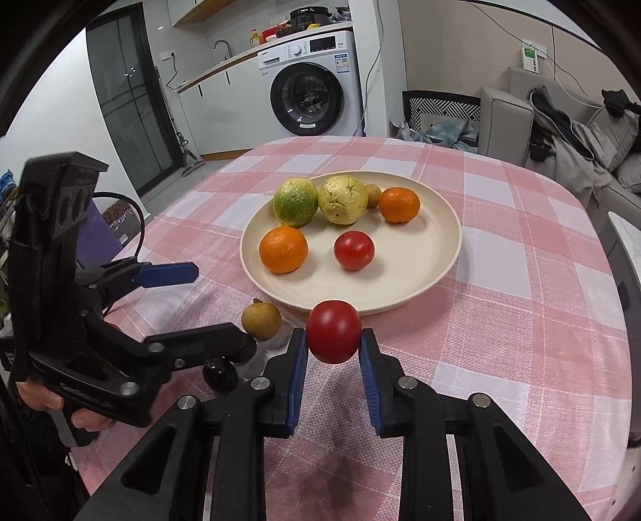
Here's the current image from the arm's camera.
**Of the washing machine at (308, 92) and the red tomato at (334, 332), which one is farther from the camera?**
the washing machine

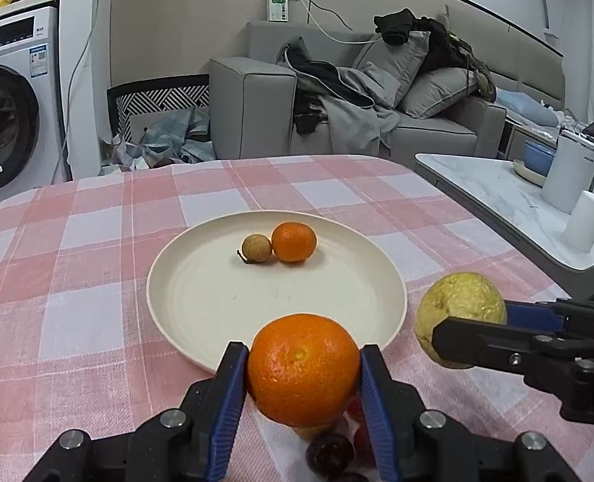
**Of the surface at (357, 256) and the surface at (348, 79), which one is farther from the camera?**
the surface at (348, 79)

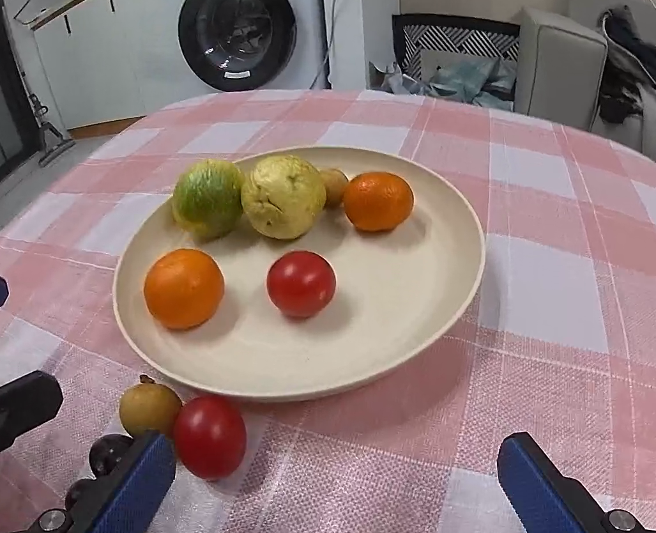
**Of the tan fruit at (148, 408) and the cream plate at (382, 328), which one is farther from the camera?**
the cream plate

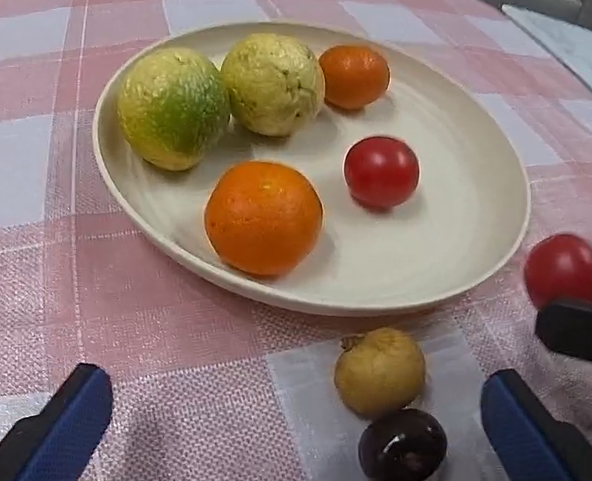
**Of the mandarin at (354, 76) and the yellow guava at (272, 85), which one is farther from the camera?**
the mandarin

